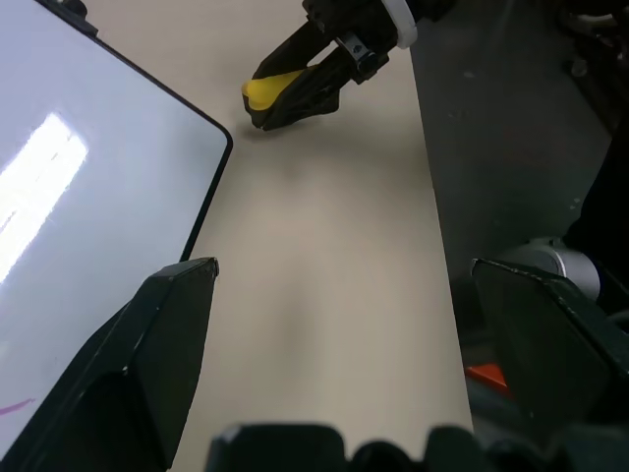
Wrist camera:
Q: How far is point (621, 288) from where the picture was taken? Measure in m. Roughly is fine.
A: 0.34
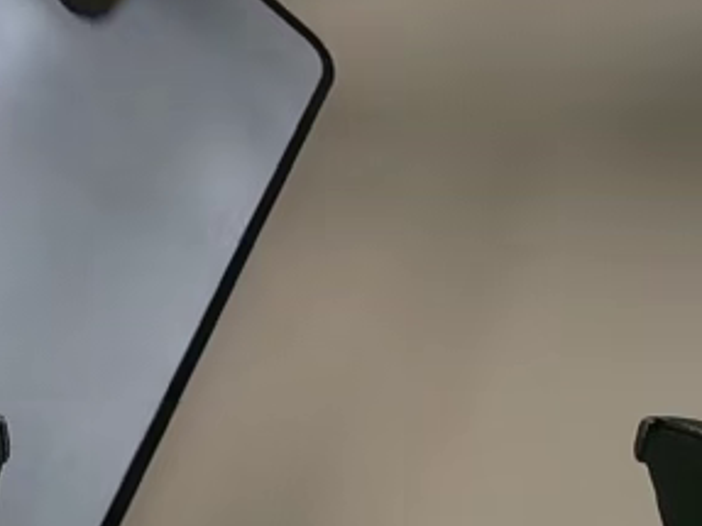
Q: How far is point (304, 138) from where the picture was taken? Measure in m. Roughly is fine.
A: 0.30
